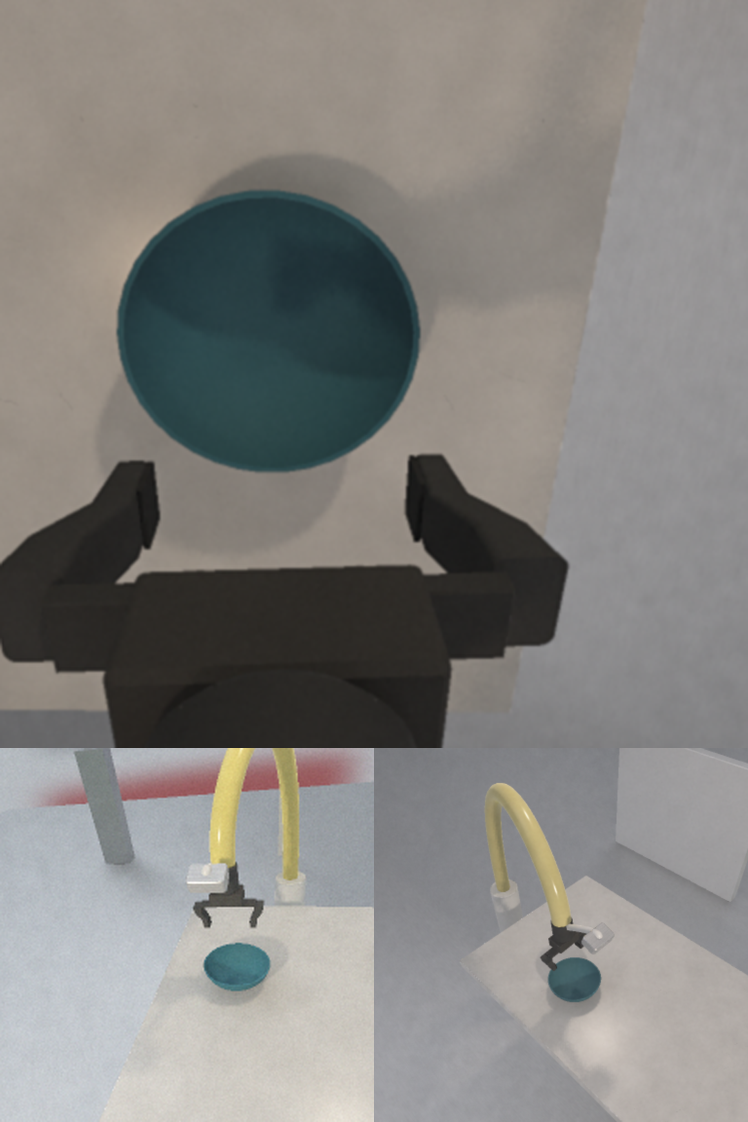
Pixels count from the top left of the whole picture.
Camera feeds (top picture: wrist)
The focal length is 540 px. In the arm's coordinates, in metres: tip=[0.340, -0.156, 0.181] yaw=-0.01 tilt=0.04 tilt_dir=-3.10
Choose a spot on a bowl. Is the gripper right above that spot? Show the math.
Bowl: pixel (268, 331)
Spot straight below the gripper: (292, 342)
Error right in the image: about -0.013 m
Error up in the image: about 0.006 m
Image right, in the arm's axes = (cos(yaw), sin(yaw)) = (cos(-0.01), sin(-0.01)) = (1.000, -0.010)
Image up, in the arm's axes = (-sin(yaw), cos(yaw)) = (0.010, 1.000)
Move = error right * image right + error up * image up = -0.013 * (1.000, -0.010) + 0.006 * (0.010, 1.000) = (-0.013, 0.006) m
Goal = tip + move = (0.340, -0.156) + (-0.013, 0.006) = (0.327, -0.150) m
Length of the move = sqrt((-0.013)^2 + 0.006^2) = 0.014 m
Lined up (within 0.02 m)? 0.014 < 0.02, so yes
